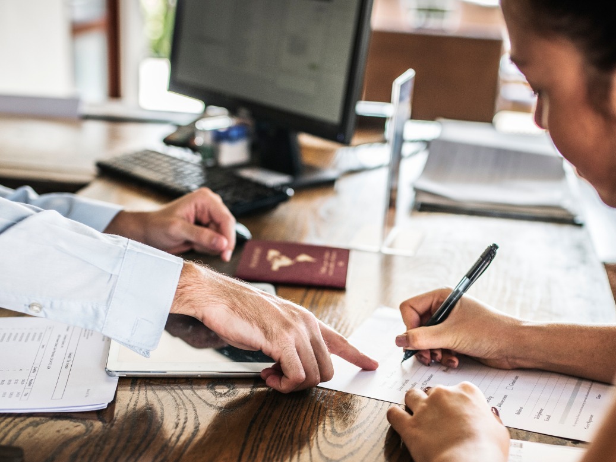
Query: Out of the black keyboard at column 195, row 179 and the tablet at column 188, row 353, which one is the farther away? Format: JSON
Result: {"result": "black keyboard"}
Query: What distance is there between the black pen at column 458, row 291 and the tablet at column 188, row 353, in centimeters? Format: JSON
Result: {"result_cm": 26.5}
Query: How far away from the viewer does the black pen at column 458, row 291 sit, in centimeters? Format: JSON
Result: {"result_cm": 104.2}
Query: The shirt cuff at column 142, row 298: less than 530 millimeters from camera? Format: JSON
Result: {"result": false}
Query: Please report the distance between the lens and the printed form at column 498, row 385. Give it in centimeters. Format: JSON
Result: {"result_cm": 99.8}
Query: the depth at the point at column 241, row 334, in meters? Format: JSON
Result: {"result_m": 0.974}
